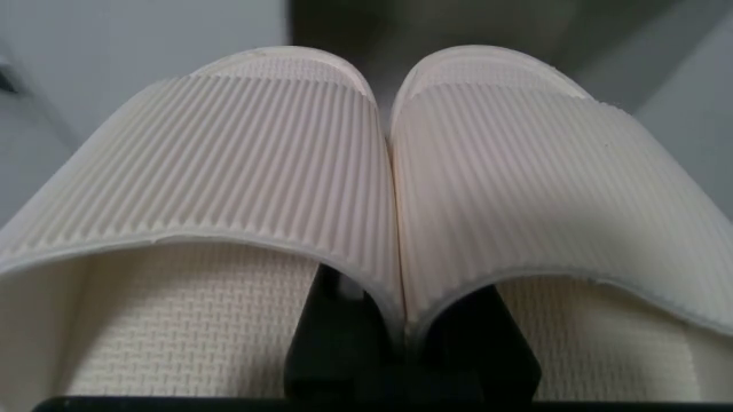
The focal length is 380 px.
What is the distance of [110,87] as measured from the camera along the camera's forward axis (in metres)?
0.22

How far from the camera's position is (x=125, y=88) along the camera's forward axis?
0.719 feet

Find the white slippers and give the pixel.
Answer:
(263,160)
